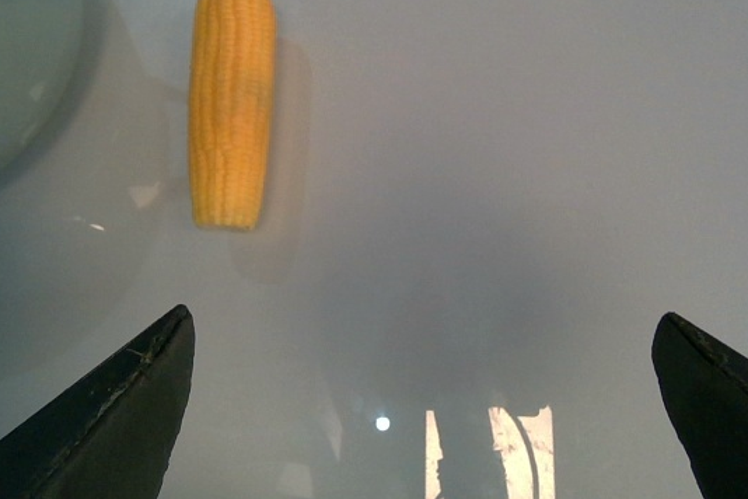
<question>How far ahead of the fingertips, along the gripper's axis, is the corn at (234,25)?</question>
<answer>I'd say 26.0 cm.</answer>
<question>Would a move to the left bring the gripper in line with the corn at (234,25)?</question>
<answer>Yes</answer>
